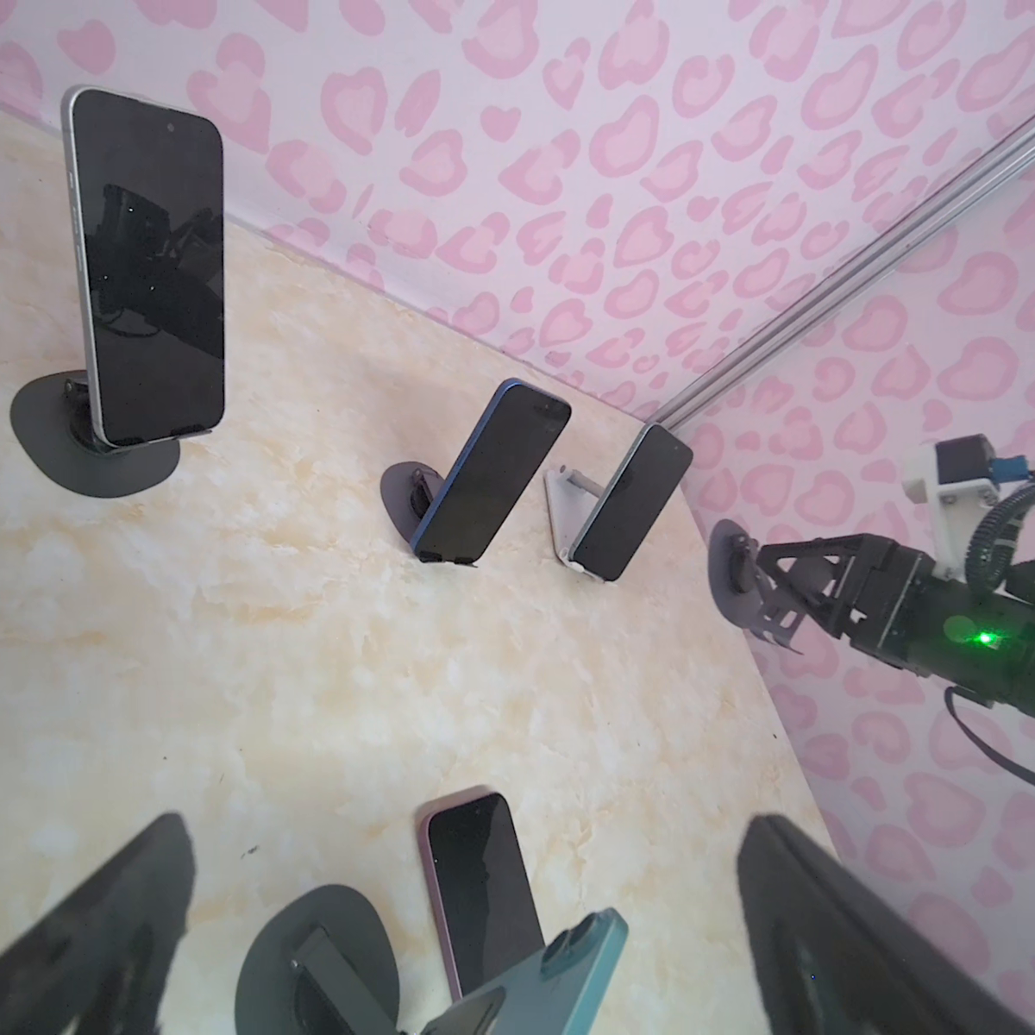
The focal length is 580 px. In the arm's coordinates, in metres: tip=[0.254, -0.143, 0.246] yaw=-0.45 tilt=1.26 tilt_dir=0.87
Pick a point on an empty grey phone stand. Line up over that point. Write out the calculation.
Empty grey phone stand: pixel (730, 574)
Spot straight below the gripper: (94, 974)
Error right in the picture ≈ 0.353 m
Error up in the picture ≈ 0.253 m
Picture right, in the arm's axes = (cos(yaw), sin(yaw)) = (cos(-0.45), sin(-0.45)) = (0.900, -0.435)
Picture up, in the arm's axes = (-sin(yaw), cos(yaw)) = (0.435, 0.900)
Move = error right * picture right + error up * picture up = 0.353 * (0.900, -0.435) + 0.253 * (0.435, 0.900) = (0.428, 0.074) m
Target = tip + move = (0.254, -0.143) + (0.428, 0.074) = (0.682, -0.069) m
Distance to move = sqrt(0.428^2 + 0.074^2) = 0.434 m
Lined up before moving (within 0.02 m)? 0.434 >= 0.02, so no
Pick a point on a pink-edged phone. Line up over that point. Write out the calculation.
Pink-edged phone: pixel (480, 888)
Spot straight below the gripper: (94, 974)
Error right in the picture ≈ 0.195 m
Error up in the picture ≈ 0.045 m
Picture right, in the arm's axes = (cos(yaw), sin(yaw)) = (cos(-0.45), sin(-0.45)) = (0.900, -0.435)
Picture up, in the arm's axes = (-sin(yaw), cos(yaw)) = (0.435, 0.900)
Move = error right * picture right + error up * picture up = 0.195 * (0.900, -0.435) + 0.045 * (0.435, 0.900) = (0.195, -0.044) m
Target = tip + move = (0.254, -0.143) + (0.195, -0.044) = (0.449, -0.187) m
Distance to move = sqrt(0.195^2 + (-0.044)^2) = 0.200 m
Lined up before moving (within 0.02 m)? 0.200 >= 0.02, so no
